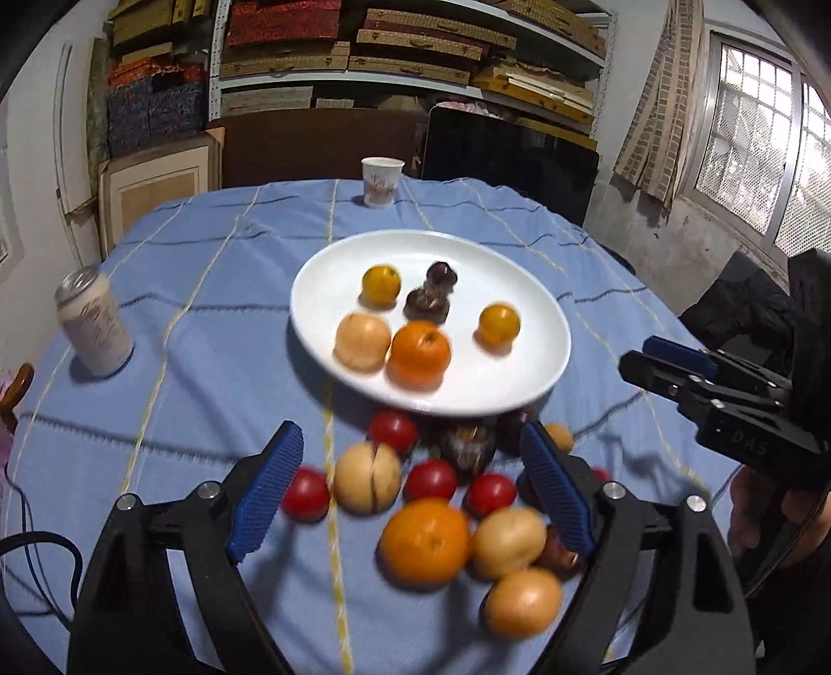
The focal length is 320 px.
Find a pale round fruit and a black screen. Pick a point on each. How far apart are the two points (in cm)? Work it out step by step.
Pale round fruit: pixel (362, 340), depth ≈ 22.3 cm
Black screen: pixel (509, 156), depth ≈ 124.8 cm
Difference in the image plane ≈ 99.0 cm
Depth difference = 124.8 - 22.3 = 102.5 cm
Straight-line distance = √(difference in the image plane² + depth difference²) = √(99.0² + 102.5²) = 142.5 cm
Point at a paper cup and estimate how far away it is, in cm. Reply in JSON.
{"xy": [382, 182], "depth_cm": 48.8}
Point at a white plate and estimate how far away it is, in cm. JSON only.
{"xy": [520, 291], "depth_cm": 33.9}
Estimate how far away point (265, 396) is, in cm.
21.8
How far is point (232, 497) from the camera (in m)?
0.068
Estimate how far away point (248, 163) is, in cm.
104.5
